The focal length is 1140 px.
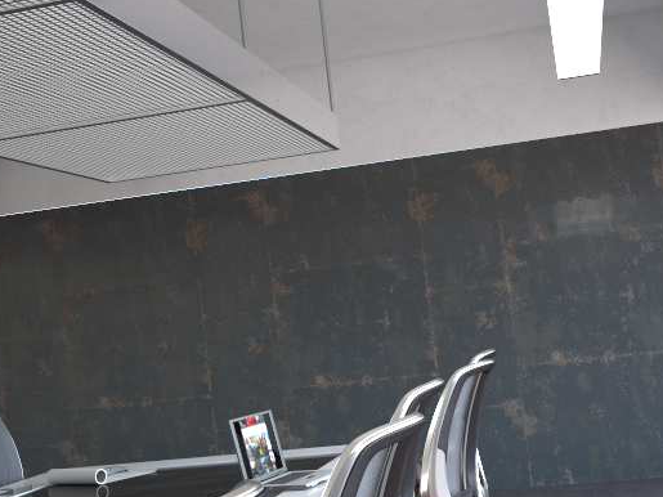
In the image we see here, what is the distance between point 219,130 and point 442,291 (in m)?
3.60

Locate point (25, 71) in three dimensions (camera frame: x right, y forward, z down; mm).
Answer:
(-1037, 3853, -599)

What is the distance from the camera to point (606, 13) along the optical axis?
27.1ft

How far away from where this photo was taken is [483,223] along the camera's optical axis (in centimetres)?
856

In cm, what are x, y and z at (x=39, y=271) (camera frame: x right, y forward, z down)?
(-240, 933, 19)

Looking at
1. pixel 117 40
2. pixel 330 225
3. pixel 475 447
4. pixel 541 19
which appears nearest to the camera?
pixel 117 40

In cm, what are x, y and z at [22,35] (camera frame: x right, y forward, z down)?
(-93, 342, -64)

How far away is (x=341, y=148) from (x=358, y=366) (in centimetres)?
168

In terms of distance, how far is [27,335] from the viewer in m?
9.33

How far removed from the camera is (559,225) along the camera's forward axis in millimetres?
8436

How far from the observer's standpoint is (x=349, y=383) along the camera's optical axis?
28.6 feet

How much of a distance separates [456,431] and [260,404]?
4769mm

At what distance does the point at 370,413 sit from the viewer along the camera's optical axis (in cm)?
869

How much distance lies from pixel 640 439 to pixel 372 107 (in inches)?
124

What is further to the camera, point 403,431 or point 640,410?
point 640,410

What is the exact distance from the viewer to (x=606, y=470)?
27.2 ft

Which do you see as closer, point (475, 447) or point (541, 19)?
point (475, 447)

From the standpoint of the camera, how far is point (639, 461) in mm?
8243

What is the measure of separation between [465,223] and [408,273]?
570mm

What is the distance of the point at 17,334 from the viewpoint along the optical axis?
30.7 ft

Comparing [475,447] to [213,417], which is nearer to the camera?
[475,447]

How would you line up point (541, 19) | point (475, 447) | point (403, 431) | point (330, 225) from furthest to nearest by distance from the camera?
1. point (330, 225)
2. point (541, 19)
3. point (475, 447)
4. point (403, 431)

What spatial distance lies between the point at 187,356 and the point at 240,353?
438 millimetres
